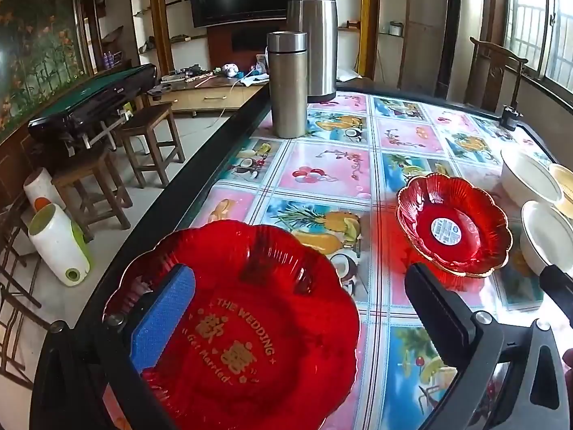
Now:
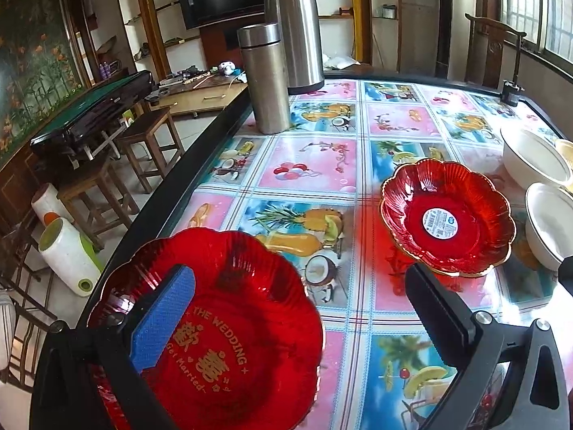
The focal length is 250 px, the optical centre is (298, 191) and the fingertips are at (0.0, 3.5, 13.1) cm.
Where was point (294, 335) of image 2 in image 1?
[322, 327]
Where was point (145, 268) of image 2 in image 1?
[169, 258]
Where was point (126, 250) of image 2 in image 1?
[144, 239]
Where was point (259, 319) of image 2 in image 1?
[286, 312]
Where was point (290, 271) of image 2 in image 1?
[321, 265]
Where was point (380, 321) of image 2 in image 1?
[397, 314]
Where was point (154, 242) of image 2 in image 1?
[183, 232]
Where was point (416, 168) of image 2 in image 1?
[426, 181]
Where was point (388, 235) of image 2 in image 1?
[403, 239]
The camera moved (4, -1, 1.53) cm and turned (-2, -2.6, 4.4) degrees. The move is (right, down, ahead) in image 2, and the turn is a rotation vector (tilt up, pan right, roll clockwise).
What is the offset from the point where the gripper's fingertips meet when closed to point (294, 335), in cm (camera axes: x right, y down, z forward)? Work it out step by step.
In image 1: (322, 327)
Lens distortion: too large to triangulate
Depth ≈ 17.7 cm
Right of the camera ≈ -0.3 cm
Down from the camera ≈ 11.6 cm
From the fingertips = (right, down, depth) − fingertips = (-0.3, 11.6, 17.7) − (0.0, 3.5, 13.1) = (-0.3, 8.1, 4.6) cm
Would the fingertips close on that exact spot? no
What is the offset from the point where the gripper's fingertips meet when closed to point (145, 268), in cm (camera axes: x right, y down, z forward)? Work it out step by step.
In image 1: (169, 258)
Lens distortion: too large to triangulate
Depth ≈ 19.7 cm
Right of the camera ≈ -14.5 cm
Down from the camera ≈ 7.4 cm
From the fingertips = (right, down, depth) − fingertips = (-14.5, 7.4, 19.7) − (0.0, 3.5, 13.1) = (-14.5, 3.9, 6.6) cm
Would the fingertips close on that exact spot? no
